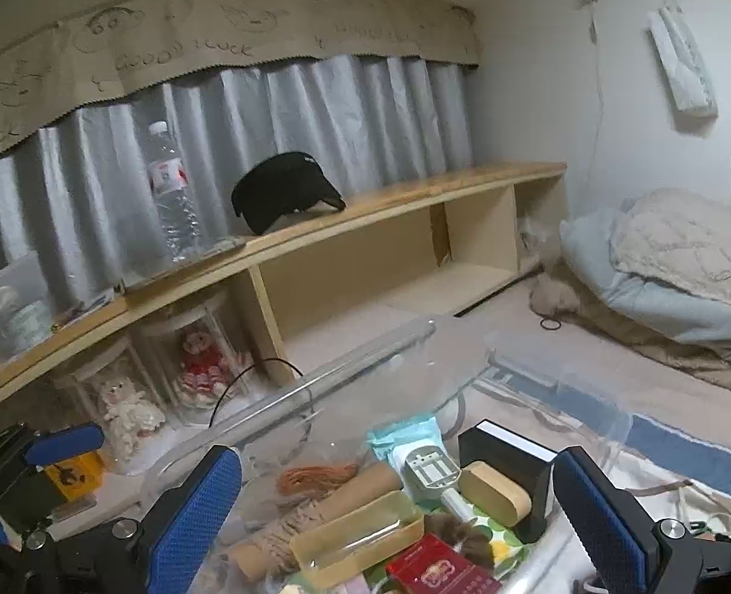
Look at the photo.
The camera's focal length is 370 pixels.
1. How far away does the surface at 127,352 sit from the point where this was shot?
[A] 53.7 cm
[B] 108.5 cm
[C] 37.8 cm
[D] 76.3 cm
[A] 53.7 cm
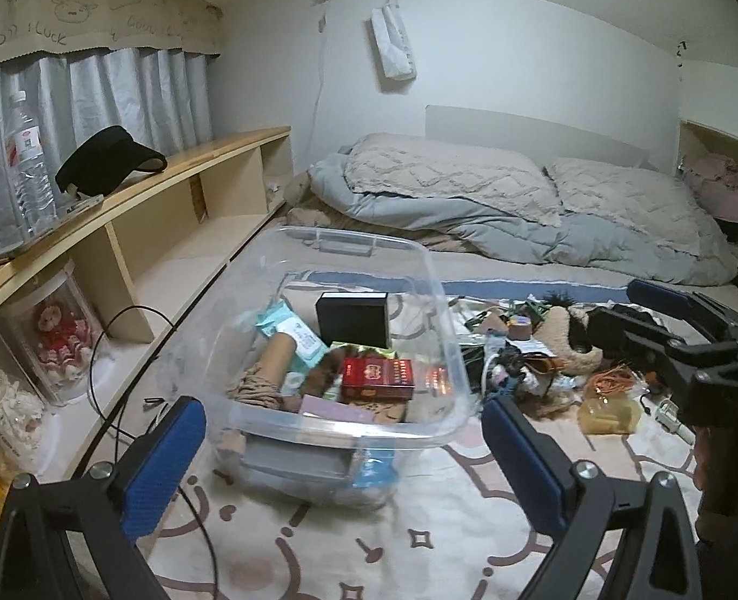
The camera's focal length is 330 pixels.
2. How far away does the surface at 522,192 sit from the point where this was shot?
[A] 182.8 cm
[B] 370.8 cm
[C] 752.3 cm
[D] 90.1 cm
[D] 90.1 cm
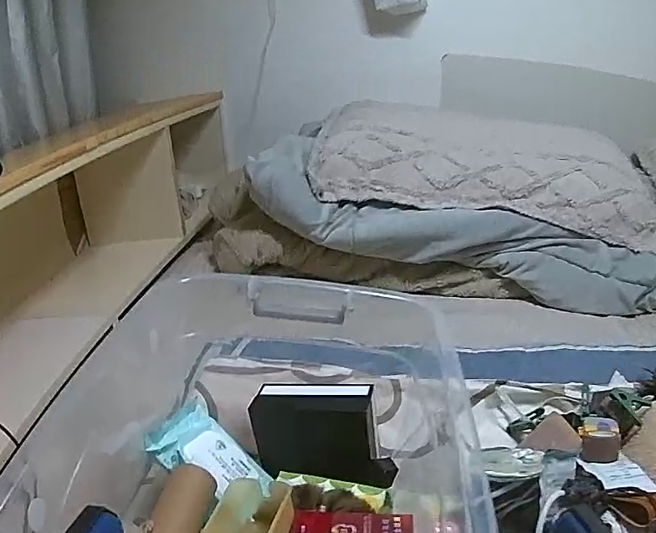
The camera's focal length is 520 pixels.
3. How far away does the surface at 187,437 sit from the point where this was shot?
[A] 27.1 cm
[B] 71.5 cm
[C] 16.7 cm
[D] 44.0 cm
[D] 44.0 cm
